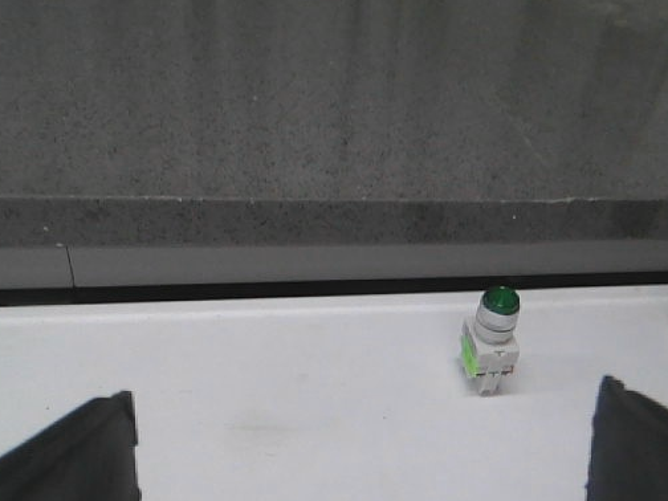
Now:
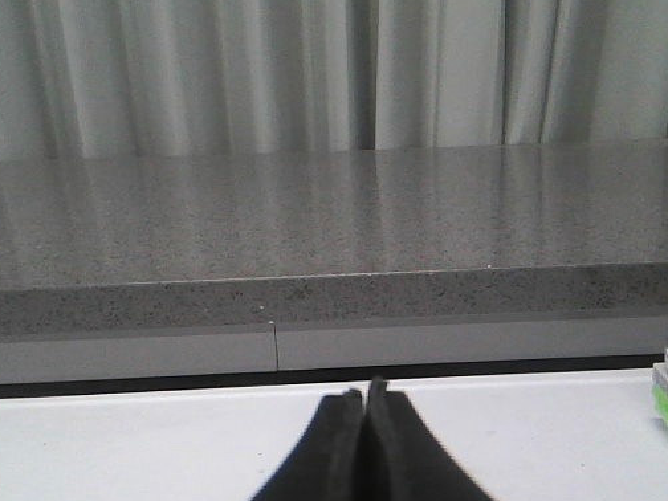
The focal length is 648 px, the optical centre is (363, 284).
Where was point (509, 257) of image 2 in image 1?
[341, 182]
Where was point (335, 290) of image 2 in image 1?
[138, 215]
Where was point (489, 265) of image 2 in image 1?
[317, 194]
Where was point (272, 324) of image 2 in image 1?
[61, 246]
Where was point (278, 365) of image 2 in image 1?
[75, 282]
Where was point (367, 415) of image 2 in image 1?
on the gripper
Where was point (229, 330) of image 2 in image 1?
[8, 248]
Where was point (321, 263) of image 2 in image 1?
[121, 172]
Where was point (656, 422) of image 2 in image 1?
[460, 365]
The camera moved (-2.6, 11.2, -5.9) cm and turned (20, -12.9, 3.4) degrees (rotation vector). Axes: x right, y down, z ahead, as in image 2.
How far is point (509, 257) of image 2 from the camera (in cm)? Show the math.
Match in image 1: (341, 182)
Lens distortion: small
Corrected for the turn = (341, 182) rotated by (-20, 12.9, -3.4) degrees = (491, 409)
Shift in y = 409 - 257 = 152 px
Pixels from centre = 409 - 284 = 125 px
Depth = (focal length × move down - pixels from centre × move ahead) / shift = (648 × 11.2 - 125 × (-5.9)) / 152 = (7257.6 - (-737.5)) / 152 = 7995.1 / 152 = 52.6 cm
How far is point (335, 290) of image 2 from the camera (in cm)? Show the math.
Match in image 1: (138, 215)
Lens distortion: small
Corrected for the turn = (138, 215) rotated by (-20, 12.9, -3.4) degrees = (293, 452)
Shift in y = 452 - 290 = 162 px
Pixels from centre = 452 - 284 = 168 px
Depth = (focal length × move down - pixels from centre × move ahead) / shift = (648 × 11.2 - 168 × (-5.9)) / 162 = (7257.6 - (-991.2)) / 162 = 8248.8 / 162 = 50.9 cm
